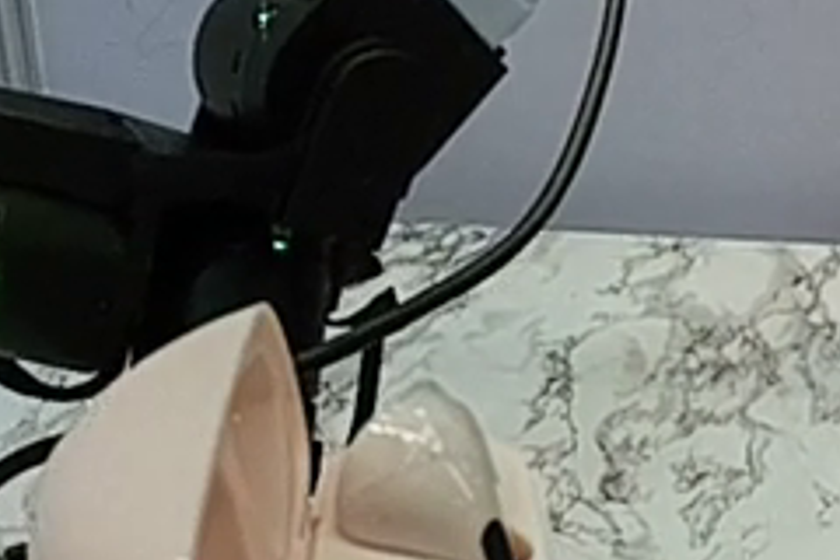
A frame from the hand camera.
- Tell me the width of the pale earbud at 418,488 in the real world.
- 1.3 cm.
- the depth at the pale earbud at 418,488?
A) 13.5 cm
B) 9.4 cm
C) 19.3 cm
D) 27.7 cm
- B
